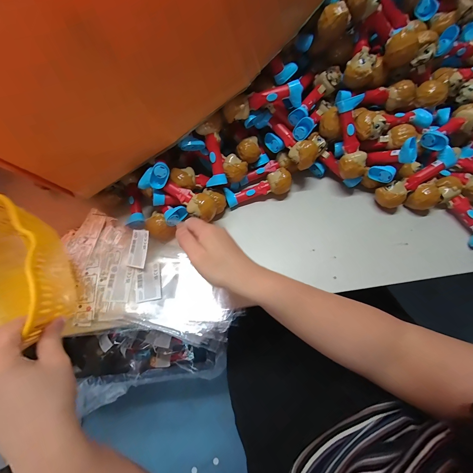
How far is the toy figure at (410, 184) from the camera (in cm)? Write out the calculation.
Edges: (377, 203), (457, 155)
Real size ≈ 15.6 cm
Size in the image = √((457 − 377)² + (203 − 155)²) = 93 px
Focal length ≈ 230 px
Depth = focal length × real size ÷ size in the image = 230 × 15.6 ÷ 93 = 38.6 cm
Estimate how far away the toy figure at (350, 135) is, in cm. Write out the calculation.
Edges: (349, 91), (350, 179)
Real size ≈ 14.5 cm
Size in the image = √((350 − 349)² + (179 − 91)²) = 88 px
Depth = focal length × real size ÷ size in the image = 230 × 14.5 ÷ 88 = 37.9 cm
